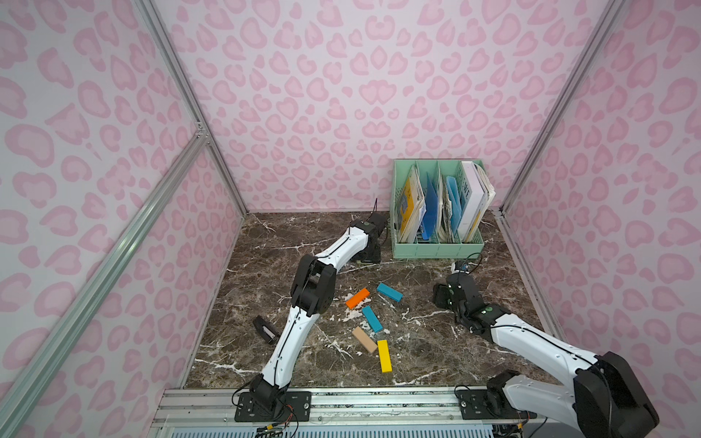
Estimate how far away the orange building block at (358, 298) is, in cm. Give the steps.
Opposite edges: (347, 306), (368, 290)
Actual size: about 9.2 cm
Apparent size = sqrt((368 - 347)^2 + (306 - 290)^2) = 26 px
Focal length: about 270 px
Distance = focal length * actual size / apparent size = 270 * 9.2 / 26 = 95.5 cm
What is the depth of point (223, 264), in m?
1.11
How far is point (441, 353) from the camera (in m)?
0.84
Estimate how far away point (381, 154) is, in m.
1.07
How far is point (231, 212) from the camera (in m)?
1.20
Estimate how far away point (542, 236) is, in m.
1.05
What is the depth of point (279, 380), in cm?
64.5
